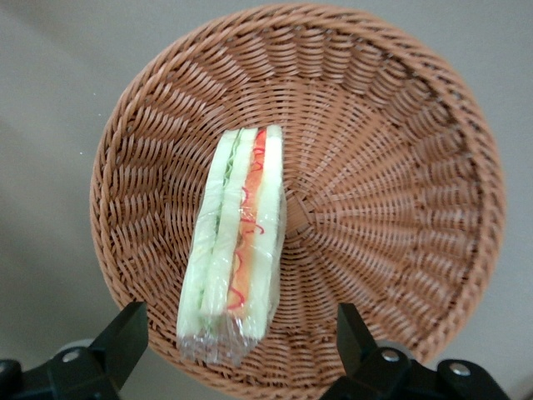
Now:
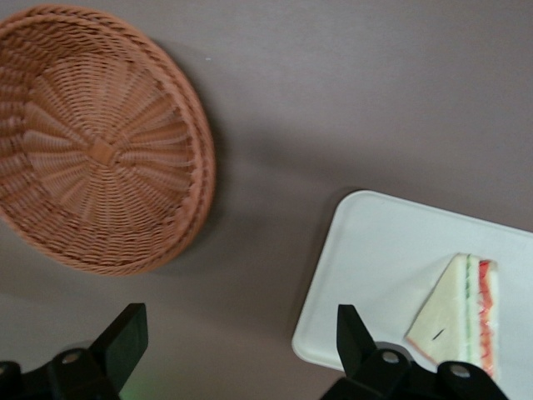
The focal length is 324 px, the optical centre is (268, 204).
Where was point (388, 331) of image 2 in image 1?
out of view
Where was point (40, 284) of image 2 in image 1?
[66, 337]
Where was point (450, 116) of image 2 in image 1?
out of view
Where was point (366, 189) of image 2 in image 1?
out of view
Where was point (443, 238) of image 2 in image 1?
out of view
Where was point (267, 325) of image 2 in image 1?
out of view
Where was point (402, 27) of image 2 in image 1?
out of view
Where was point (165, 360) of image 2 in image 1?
out of view
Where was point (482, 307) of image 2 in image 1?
out of view
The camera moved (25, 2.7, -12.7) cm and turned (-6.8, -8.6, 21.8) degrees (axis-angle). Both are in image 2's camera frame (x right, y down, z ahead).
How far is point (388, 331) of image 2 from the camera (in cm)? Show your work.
Match in image 1: out of view, so can't triangulate
Estimated depth ~ 44.2 cm
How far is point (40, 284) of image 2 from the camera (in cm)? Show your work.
Match in image 1: (66, 337)
Lens distortion: small
Without the rotation = (66, 337) rotated by (6.8, 8.6, -21.8) degrees = (183, 337)
Shift in x = 183 - 40 = 143 px
Pixels from centre = 183 - 268 = -85 px
Depth = (focal length * move right - pixels from centre * move ahead) / shift = (324 * 25 - (-85) * (-12.7)) / 143 = (8100 - 1079.5) / 143 = 7020.5 / 143 = 49.1 cm
